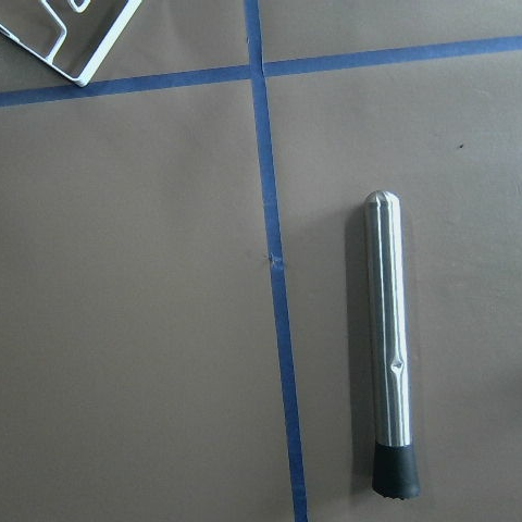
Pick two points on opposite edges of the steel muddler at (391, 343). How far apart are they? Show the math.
Physical size ≈ 20.7 cm
Endpoints: (387, 191), (396, 498)
Size in pixels = √((396 - 387)² + (498 - 191)²) = 307 px
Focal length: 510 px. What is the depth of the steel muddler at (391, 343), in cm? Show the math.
Depth = focal length · physical size / size in pixels = 510 · 20.7 / 307 = 34.4 cm
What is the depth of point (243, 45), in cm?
35.3
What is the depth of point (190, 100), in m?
0.355
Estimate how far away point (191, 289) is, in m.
0.362
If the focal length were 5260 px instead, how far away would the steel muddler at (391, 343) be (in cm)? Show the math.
Depth = focal length · physical size / size in pixels = 5260 · 20.7 / 307 = 354.7 cm
